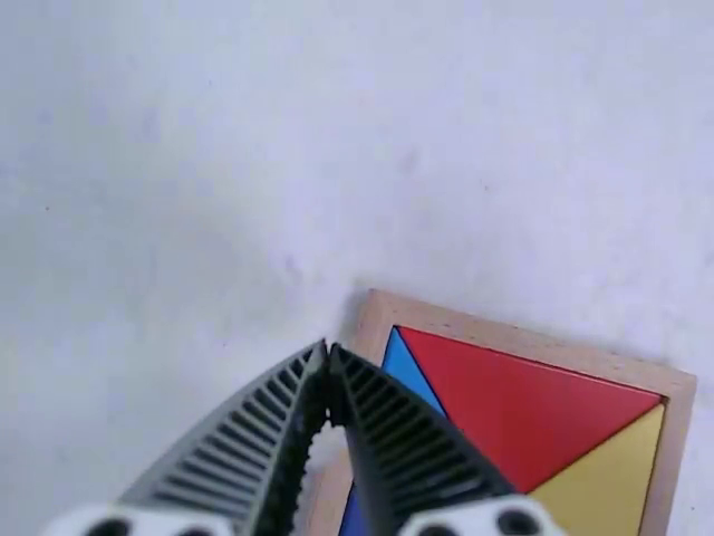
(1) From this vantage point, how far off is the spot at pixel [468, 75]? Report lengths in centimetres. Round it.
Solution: 18 centimetres
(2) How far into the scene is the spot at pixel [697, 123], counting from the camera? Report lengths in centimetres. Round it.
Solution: 19 centimetres
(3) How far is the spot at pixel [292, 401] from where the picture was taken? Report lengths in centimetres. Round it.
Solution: 10 centimetres
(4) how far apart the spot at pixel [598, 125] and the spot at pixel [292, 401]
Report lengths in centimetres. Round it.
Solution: 15 centimetres
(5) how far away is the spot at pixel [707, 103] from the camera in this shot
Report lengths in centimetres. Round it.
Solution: 19 centimetres
